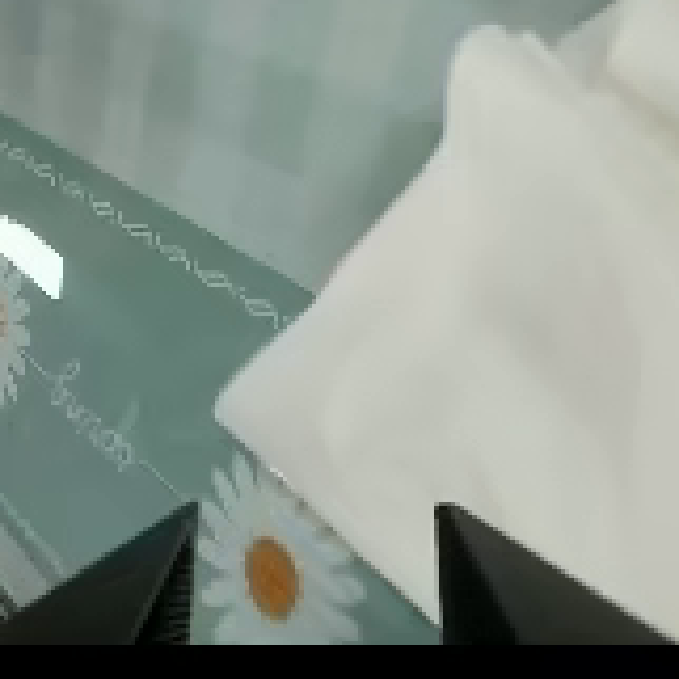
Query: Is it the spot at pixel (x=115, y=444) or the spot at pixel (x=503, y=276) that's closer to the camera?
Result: Should be the spot at pixel (x=503, y=276).
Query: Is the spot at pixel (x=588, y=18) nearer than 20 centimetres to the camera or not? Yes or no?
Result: no
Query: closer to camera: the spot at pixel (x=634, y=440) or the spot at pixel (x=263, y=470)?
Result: The spot at pixel (x=634, y=440) is closer.
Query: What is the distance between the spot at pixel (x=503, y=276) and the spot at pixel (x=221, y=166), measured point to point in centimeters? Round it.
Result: 16 centimetres
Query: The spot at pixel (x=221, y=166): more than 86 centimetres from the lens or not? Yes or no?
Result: no
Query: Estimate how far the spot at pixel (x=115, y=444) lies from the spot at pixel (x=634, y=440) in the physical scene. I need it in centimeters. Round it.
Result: Around 32 centimetres.
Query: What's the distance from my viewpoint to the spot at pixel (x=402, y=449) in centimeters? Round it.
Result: About 35 centimetres.
